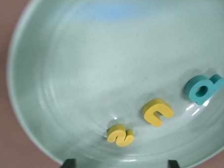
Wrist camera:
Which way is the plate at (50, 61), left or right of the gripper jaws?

The answer is left.

